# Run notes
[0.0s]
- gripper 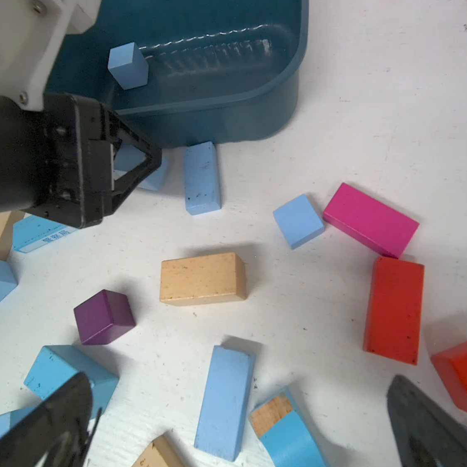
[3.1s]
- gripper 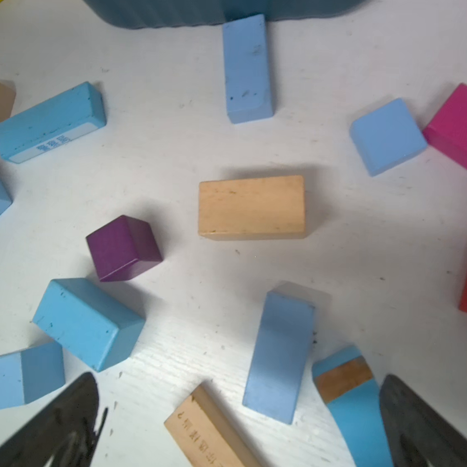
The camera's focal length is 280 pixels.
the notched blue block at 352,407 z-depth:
6 in
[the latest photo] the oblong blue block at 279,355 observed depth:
6 in
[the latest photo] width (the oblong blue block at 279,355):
1 in
